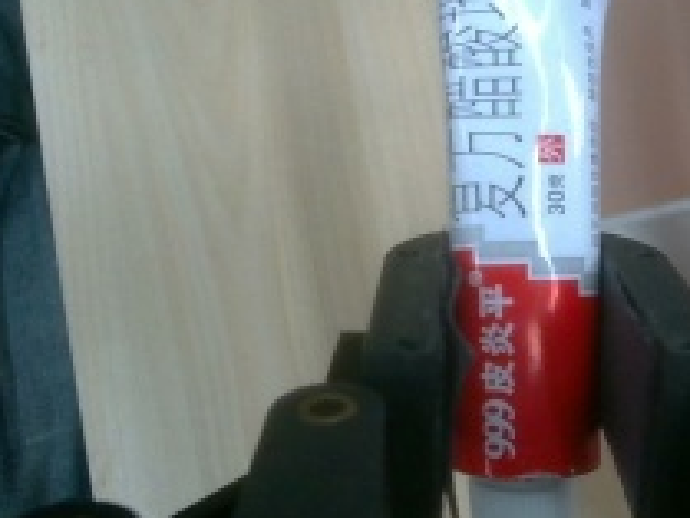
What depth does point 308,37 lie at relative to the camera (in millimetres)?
254

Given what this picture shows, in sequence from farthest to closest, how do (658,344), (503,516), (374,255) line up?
(374,255) → (503,516) → (658,344)

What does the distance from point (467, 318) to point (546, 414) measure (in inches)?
0.62

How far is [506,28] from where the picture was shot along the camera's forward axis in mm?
82

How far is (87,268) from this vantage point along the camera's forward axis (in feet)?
0.84

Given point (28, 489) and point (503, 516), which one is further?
point (28, 489)

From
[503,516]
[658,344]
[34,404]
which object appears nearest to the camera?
[658,344]

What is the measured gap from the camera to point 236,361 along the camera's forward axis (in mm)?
248

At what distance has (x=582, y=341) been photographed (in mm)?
89

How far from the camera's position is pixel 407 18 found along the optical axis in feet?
0.82

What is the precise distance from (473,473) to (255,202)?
173mm

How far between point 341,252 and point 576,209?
16.4 cm

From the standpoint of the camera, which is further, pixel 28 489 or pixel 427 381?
pixel 28 489

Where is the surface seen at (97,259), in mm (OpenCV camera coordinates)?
(-82, 0, 257)

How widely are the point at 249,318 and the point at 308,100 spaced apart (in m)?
0.08

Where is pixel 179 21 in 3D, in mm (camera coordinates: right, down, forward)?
(-57, -84, 261)

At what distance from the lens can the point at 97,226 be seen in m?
0.26

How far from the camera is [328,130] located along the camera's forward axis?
251mm

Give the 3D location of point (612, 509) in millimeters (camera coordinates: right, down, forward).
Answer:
(89, 83, 228)

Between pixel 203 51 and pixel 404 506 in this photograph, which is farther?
pixel 203 51

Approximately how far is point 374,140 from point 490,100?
167 mm

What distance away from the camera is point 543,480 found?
0.298 ft

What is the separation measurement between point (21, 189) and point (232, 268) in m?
0.12
